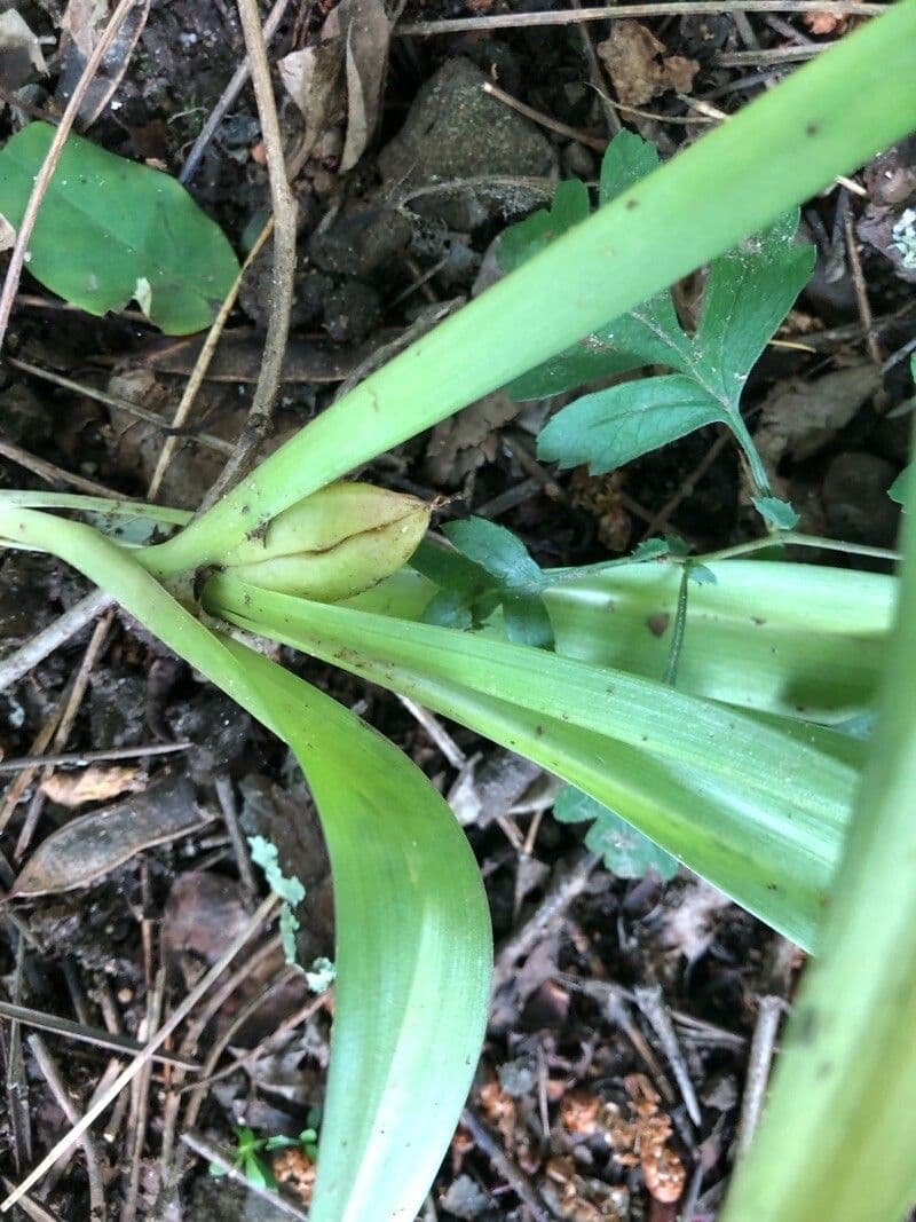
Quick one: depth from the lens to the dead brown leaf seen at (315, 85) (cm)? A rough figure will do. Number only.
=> 20
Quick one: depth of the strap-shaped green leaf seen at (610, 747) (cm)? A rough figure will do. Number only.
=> 18
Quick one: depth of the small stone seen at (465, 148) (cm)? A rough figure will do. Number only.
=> 21
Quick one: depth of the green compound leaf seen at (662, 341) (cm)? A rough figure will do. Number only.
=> 17
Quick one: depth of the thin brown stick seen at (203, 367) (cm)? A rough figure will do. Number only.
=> 21
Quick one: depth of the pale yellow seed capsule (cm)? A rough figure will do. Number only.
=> 17
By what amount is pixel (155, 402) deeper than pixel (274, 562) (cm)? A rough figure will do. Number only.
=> 4
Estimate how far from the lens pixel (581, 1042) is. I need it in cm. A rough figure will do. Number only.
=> 22
